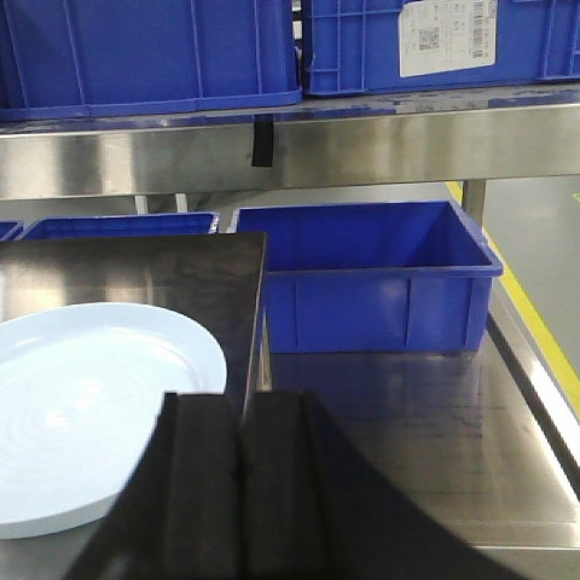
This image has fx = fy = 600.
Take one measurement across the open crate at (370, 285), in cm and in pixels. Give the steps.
True size ~ 30.2 cm
Edges: (368, 204), (372, 352)
Size in the image = sqrt((372 - 368)**2 + (352 - 204)**2) = 148 px
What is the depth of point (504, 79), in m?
0.652
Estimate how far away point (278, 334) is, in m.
1.138
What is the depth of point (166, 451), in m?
0.096
